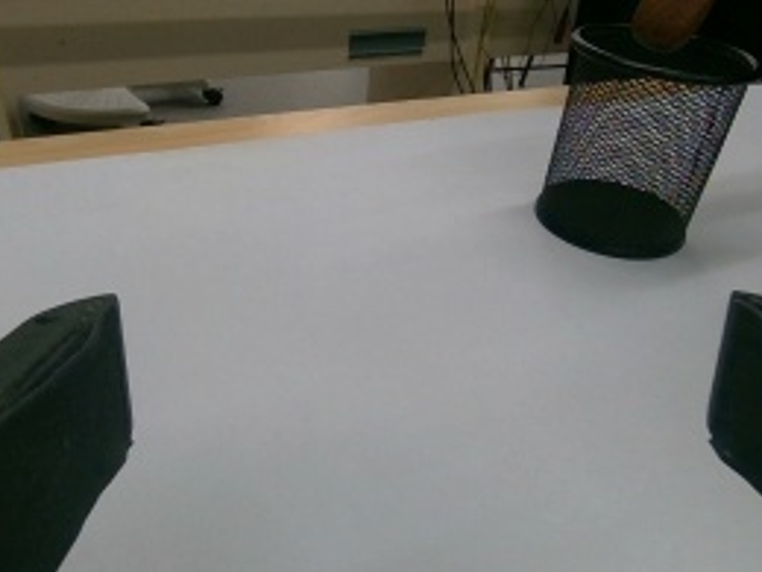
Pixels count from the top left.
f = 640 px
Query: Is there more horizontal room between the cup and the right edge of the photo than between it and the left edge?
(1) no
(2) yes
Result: (1) no
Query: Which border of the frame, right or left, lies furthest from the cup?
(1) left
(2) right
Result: (1) left
